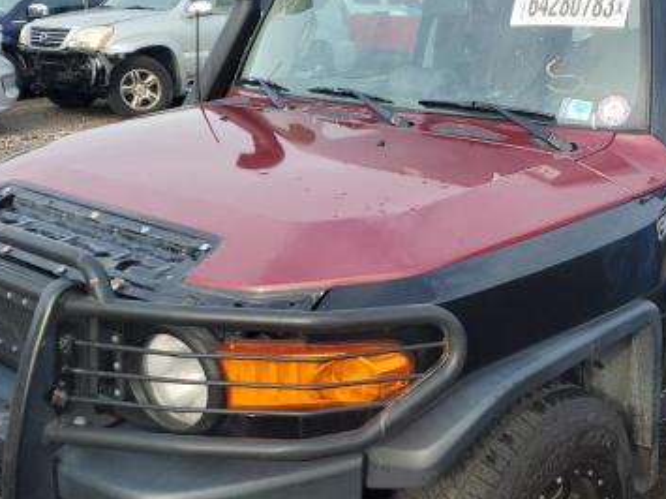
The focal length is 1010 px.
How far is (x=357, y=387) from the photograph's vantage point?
2.13 metres

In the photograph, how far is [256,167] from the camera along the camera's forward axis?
2.74m

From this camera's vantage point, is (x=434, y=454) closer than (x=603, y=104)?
Yes

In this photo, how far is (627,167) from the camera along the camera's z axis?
2.79m

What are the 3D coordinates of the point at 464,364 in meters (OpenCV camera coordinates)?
(0.28, 0.25, 2.17)

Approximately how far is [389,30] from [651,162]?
3.54 ft

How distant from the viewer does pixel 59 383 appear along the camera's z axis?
2122 mm

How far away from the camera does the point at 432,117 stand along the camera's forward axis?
10.3ft

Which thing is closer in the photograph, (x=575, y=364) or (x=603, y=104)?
(x=575, y=364)

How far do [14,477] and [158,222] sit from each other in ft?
2.22

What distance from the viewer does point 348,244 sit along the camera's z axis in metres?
2.21

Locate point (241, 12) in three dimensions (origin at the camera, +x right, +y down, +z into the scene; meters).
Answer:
(-0.38, -0.98, 4.28)

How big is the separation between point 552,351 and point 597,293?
26 cm

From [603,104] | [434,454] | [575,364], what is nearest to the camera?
[434,454]

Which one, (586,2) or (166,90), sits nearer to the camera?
(586,2)

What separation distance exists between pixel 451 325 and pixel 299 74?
1.81 meters

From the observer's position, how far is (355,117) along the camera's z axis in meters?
3.29

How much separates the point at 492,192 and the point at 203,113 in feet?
4.42

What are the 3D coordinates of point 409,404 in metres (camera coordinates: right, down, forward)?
(0.16, 0.32, 2.06)

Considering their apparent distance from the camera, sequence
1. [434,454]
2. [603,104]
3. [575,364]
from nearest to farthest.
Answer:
[434,454], [575,364], [603,104]

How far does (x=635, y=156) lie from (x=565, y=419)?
861mm

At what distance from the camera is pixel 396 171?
2.66 metres

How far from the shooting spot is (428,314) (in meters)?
2.06
